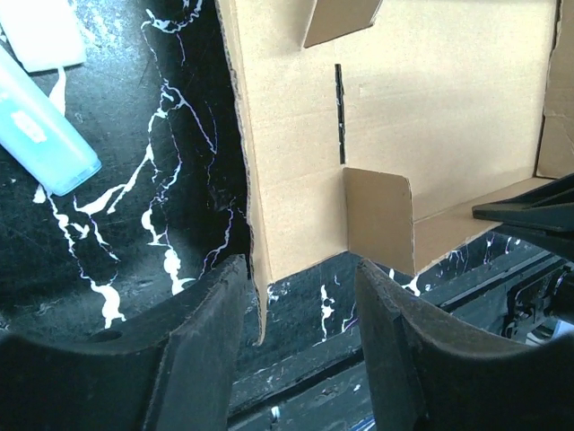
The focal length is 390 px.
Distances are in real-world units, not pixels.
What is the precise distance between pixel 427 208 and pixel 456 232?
0.147 feet

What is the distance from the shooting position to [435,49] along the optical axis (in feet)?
0.868

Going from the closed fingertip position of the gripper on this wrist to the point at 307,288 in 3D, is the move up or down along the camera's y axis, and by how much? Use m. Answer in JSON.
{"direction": "down", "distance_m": 0.029}

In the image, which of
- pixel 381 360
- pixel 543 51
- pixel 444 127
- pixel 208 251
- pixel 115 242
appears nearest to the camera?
pixel 381 360

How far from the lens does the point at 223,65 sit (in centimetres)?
19.4

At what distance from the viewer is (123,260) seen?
19.0cm

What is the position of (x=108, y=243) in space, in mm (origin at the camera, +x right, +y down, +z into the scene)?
(-83, 13, 185)

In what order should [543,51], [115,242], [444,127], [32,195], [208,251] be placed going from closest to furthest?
[32,195], [115,242], [208,251], [444,127], [543,51]

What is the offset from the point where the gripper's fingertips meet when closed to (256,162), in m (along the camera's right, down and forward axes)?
(-0.021, -0.048, 0.060)

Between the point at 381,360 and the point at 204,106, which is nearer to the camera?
the point at 381,360

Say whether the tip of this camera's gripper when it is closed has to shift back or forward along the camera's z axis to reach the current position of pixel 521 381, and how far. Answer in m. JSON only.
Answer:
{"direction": "back", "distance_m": 0.109}

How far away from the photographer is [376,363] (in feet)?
0.342

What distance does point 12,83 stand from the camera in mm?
144

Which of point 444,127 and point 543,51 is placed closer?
point 444,127

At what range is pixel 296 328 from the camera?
25.9 centimetres

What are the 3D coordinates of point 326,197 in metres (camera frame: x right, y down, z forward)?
(0.025, -0.012, 0.245)

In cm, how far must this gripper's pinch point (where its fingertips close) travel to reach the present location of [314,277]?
11.1

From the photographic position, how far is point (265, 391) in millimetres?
260

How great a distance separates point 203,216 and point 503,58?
0.275 meters

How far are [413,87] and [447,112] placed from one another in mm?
43

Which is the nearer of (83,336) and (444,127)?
(83,336)

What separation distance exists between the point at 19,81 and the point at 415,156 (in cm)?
23.4

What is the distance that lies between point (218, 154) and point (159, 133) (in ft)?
0.103

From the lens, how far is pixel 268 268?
0.754 feet

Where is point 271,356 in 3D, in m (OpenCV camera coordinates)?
(-0.010, 0.092, 0.254)

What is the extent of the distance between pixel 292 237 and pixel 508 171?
23.7cm

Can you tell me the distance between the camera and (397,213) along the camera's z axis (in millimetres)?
214
